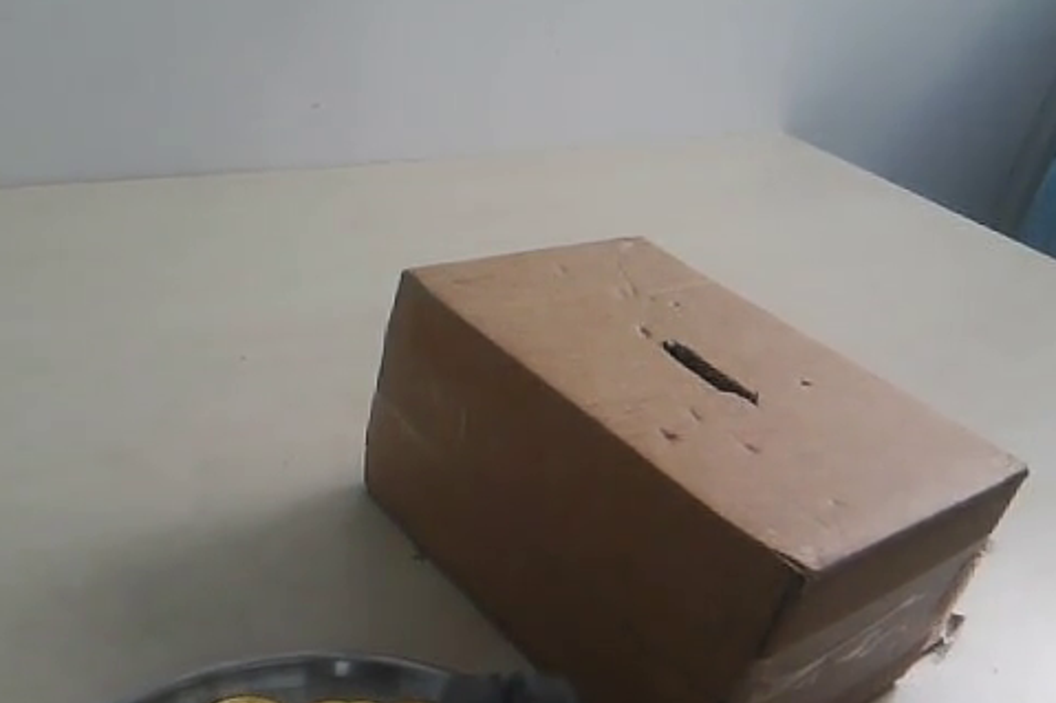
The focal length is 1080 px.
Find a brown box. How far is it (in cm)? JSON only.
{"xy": [717, 527], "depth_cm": 31.8}
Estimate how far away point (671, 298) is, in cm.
44.7
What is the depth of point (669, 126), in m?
1.024
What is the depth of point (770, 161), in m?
1.031
